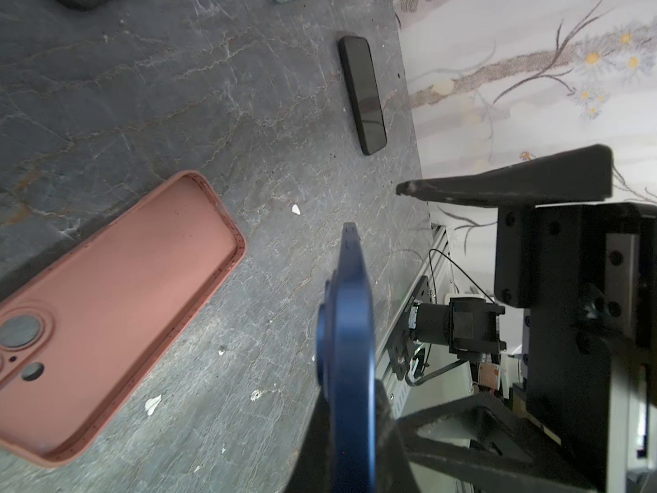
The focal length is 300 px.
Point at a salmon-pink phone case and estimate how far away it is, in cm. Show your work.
Location: (35, 376)
Opposite edges: (45, 269), (134, 389)
Size in the image = sqrt((134 - 45)**2 + (389 - 269)**2) = 149 px
Real size ~ 7.7 cm
Depth = focal length * real size / size in the image = 300 * 7.7 / 149 = 15.5 cm
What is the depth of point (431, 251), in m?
0.68
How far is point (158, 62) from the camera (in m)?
0.20
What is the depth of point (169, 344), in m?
0.19
